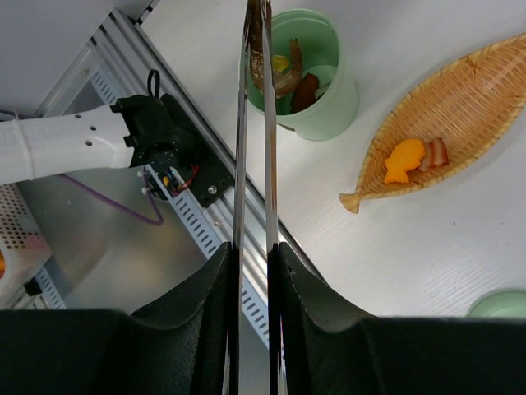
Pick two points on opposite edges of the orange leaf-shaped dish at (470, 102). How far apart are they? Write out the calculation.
True size ~ 10.7 cm
Edges: (412, 90), (468, 164)
Size in the image = sqrt((468 - 412)**2 + (164 - 90)**2) = 93 px
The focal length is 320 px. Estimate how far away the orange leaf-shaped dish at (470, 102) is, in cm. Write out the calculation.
Depth = focal length * true size / size in the image = 320 * 10.7 / 93 = 36.8 cm
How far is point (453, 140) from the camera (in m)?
0.38
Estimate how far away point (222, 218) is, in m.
0.51
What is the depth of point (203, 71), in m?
0.52
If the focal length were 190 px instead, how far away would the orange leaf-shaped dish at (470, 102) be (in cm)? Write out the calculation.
Depth = focal length * true size / size in the image = 190 * 10.7 / 93 = 21.9 cm
